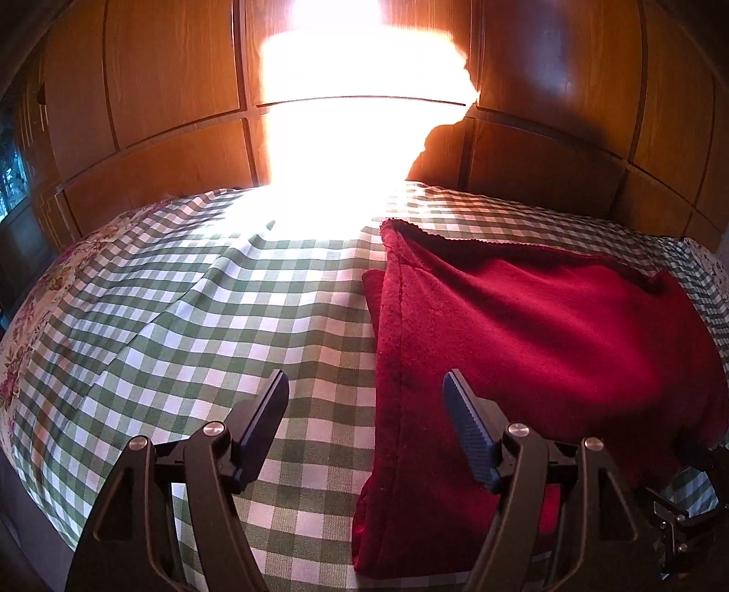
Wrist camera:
Find which of the folded red garment at (524,328) and the green-checked bed at (228,318) lies farther from the camera. the green-checked bed
Find which of the surface at (558,382) and the checked bedcover at (191,318) lies farther from the camera. the checked bedcover at (191,318)
Find which of the surface at (398,544) and the surface at (490,83) lies farther from the camera. the surface at (490,83)
Find which of the surface at (146,235) and the surface at (218,271) lies farther from the camera. the surface at (146,235)
Compute the depth of the surface at (585,213) in camera coordinates. Use millimetres. 458 mm
Estimate depth: the surface at (186,127). Use millimetres. 405 mm
